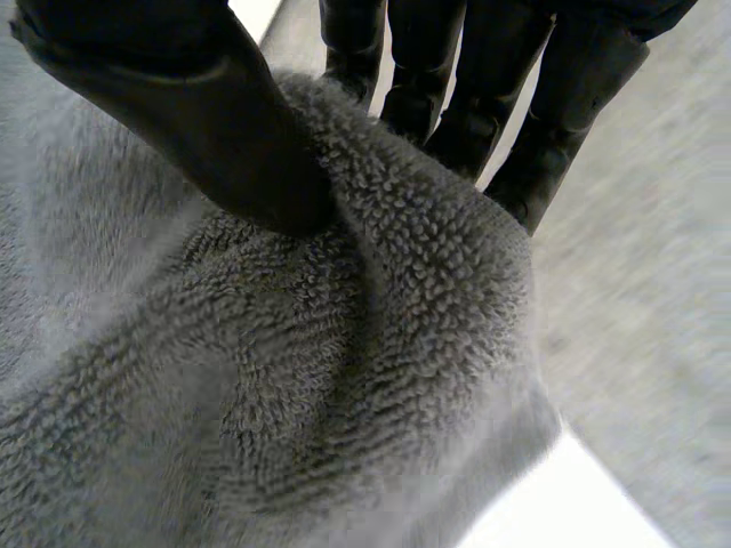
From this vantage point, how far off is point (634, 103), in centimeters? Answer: ~54.4 cm.
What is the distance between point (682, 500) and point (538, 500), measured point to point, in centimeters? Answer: ~19.5 cm.
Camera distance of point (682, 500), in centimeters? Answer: ~53.5 cm.
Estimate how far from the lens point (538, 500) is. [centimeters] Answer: ~49.3 cm.
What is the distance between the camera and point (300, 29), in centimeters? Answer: ~85.2 cm.
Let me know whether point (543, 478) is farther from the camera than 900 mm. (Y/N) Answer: N.
